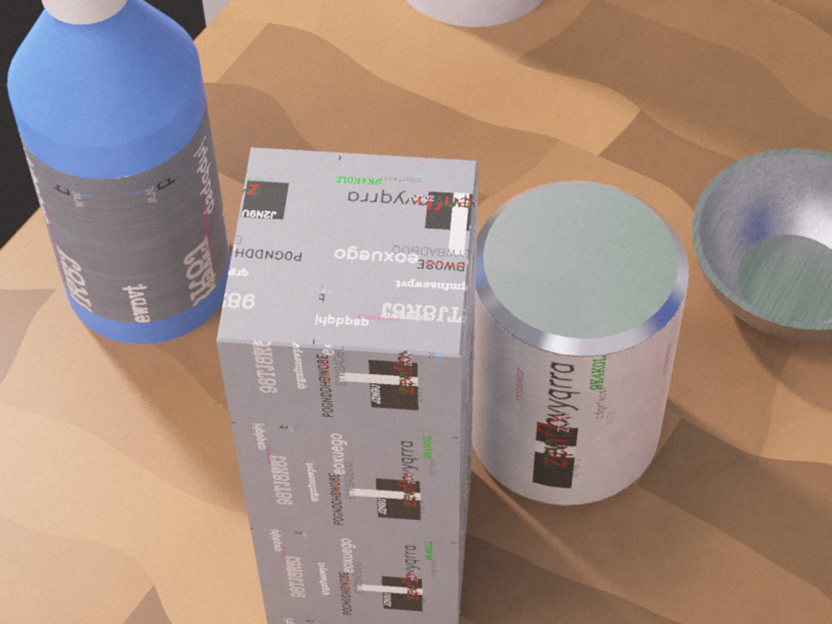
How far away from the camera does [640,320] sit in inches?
24.06

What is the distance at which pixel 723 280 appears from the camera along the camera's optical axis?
743 mm

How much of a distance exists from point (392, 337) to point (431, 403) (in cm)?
2.9

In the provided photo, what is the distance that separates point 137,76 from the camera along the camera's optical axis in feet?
2.084

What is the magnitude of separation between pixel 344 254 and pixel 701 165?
296 mm

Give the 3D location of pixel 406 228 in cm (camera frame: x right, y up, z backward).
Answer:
(-0.3, 2.4, -53.9)

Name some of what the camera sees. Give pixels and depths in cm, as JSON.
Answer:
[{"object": "box", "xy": [354, 381], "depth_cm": 52.9}]

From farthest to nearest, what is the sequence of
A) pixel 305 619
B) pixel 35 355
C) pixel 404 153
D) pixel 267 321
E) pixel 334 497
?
pixel 404 153 > pixel 35 355 > pixel 305 619 > pixel 334 497 > pixel 267 321

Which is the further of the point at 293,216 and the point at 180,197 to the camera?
the point at 180,197

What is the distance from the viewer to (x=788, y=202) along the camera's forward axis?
2.498ft

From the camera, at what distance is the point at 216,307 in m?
0.748

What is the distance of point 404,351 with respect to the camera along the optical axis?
20.28 inches

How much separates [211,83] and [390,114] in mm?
82

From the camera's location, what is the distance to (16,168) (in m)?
1.209

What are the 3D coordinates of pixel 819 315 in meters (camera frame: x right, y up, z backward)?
(0.162, -0.001, -0.740)

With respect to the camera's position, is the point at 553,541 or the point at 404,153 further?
the point at 404,153

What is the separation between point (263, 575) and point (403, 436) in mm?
111

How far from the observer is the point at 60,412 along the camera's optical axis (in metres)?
0.723
